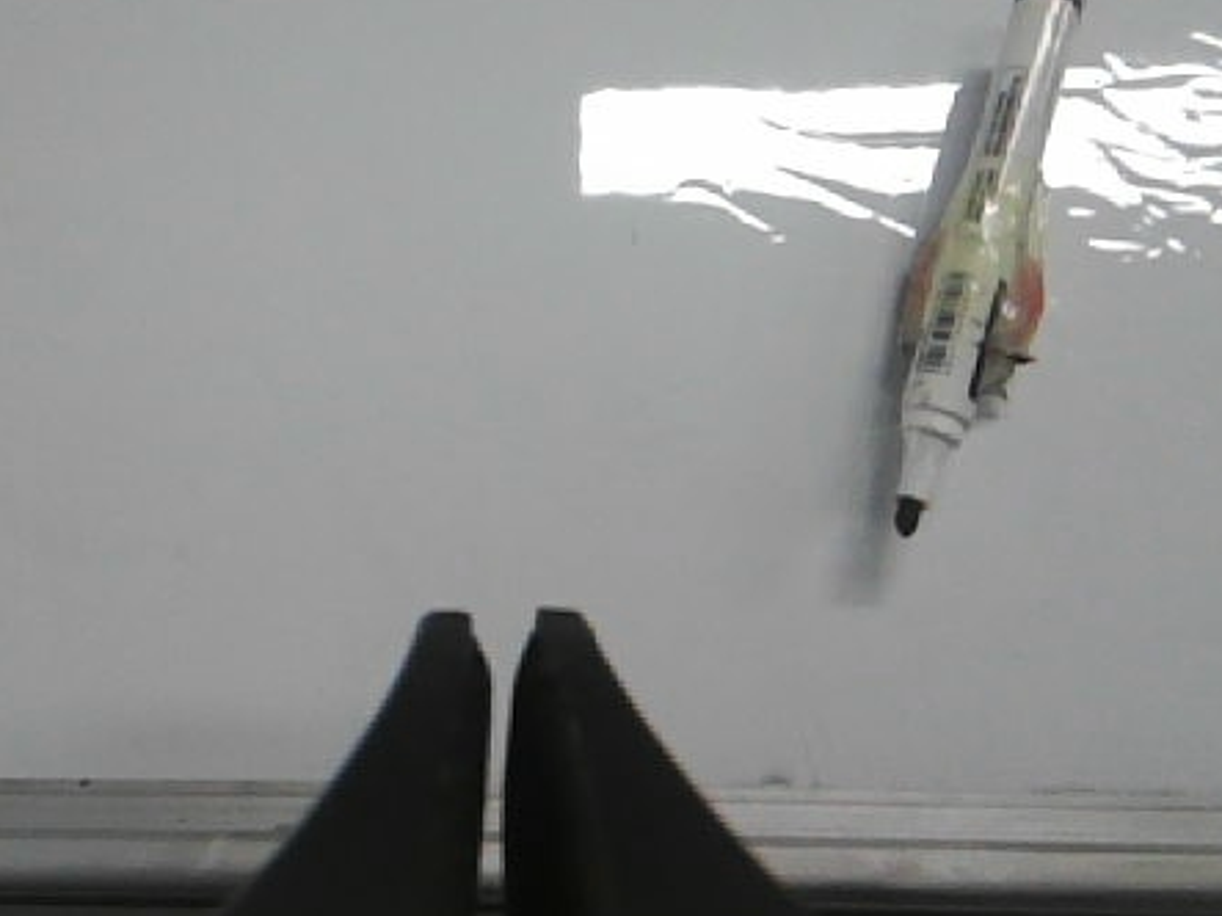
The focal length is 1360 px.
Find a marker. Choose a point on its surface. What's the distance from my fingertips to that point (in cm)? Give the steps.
Where the fingertips would meet: pixel (496, 709), depth ≈ 11.6 cm
Marker: pixel (975, 293), depth ≈ 29.0 cm
Forward = object depth − fingertip depth = 29.0 − 11.6 = 17.4 cm
Right of the fingertips ≈ 10.1 cm
Down from the fingertips ≈ -3.9 cm
Straight-line distance = √(forward² + right² + down²) = √(17.4² + 10.1² + (-3.9)²) = 20.5 cm
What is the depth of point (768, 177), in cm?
32.7
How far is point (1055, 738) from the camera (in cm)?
28.5
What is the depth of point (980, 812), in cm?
27.8
